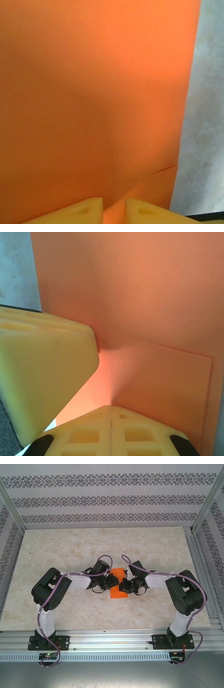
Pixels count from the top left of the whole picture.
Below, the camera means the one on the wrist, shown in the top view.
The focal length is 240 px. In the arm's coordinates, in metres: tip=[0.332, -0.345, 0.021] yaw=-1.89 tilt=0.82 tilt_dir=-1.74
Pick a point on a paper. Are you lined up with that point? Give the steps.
Paper: pixel (73, 95)
Where the gripper would land if it went straight down: (106, 204)
Error right in the picture ≈ -0.012 m
Error up in the picture ≈ 0.047 m
Picture right, in the arm's axes = (cos(yaw), sin(yaw)) = (cos(-1.89), sin(-1.89)) = (-0.314, -0.949)
Picture up, in the arm's axes = (-sin(yaw), cos(yaw)) = (0.949, -0.314)
Move = error right × picture right + error up × picture up = -0.012 × (-0.314, -0.949) + 0.047 × (0.949, -0.314) = (0.048, -0.003) m
Target = tip + move = (0.332, -0.345) + (0.048, -0.003) = (0.380, -0.348) m
Length of the move = √(0.048² + (-0.003)²) = 0.048 m
Lined up (within 0.02 m)? 0.048 ≥ 0.02, so no
